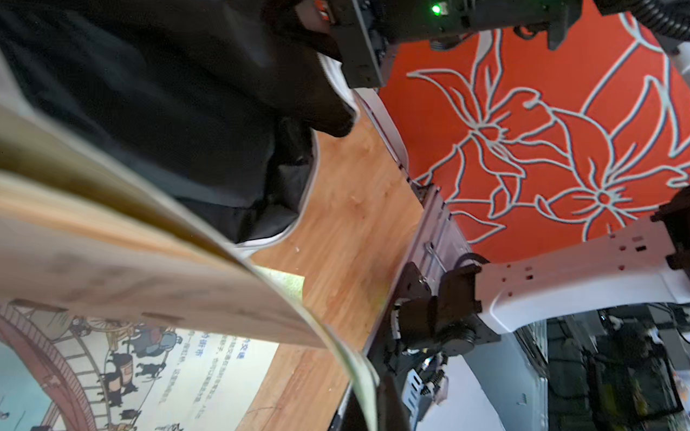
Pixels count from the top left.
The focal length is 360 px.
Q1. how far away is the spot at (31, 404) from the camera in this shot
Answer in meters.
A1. approximately 0.242 m

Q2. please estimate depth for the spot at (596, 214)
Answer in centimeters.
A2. approximately 63.5 cm

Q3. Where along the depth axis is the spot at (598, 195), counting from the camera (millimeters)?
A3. approximately 616 mm

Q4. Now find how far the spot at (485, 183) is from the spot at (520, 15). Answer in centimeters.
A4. approximately 54.1 cm

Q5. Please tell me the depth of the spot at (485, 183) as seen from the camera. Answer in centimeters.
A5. approximately 69.7 cm

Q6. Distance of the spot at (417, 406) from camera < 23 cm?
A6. no

